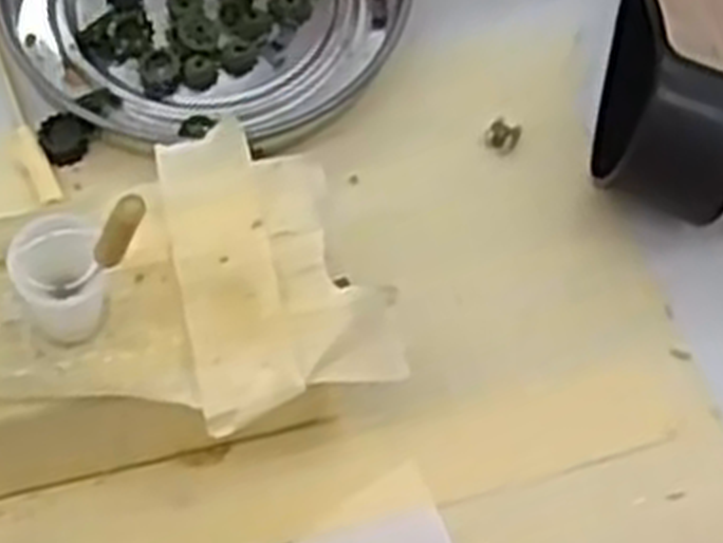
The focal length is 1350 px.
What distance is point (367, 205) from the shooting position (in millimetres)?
249

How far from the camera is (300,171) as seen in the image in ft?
0.708

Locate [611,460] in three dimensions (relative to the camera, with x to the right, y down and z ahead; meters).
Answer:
(0.042, 0.032, 0.230)

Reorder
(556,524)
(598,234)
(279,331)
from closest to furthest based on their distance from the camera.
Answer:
(279,331), (556,524), (598,234)

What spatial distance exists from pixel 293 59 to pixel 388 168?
0.030m

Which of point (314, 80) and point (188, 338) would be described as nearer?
point (188, 338)

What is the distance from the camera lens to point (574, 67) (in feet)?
0.872

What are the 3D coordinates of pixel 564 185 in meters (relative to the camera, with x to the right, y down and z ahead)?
(0.037, -0.016, 0.254)

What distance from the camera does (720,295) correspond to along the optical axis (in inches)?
9.69

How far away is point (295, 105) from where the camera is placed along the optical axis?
0.257 metres

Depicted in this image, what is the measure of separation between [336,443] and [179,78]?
0.079 m

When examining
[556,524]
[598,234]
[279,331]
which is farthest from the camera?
[598,234]

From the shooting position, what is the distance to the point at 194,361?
198mm

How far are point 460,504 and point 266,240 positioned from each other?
0.183 ft

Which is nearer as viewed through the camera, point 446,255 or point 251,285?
point 251,285

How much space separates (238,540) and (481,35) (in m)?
0.112

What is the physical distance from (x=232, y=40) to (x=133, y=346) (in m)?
0.083

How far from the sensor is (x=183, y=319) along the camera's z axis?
0.659 ft

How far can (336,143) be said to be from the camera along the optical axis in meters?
0.255

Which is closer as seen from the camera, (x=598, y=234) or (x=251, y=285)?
(x=251, y=285)

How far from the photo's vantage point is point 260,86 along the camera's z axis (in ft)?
0.851

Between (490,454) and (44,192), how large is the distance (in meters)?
0.092

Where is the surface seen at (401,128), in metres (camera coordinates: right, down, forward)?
(0.007, -0.027, 0.258)
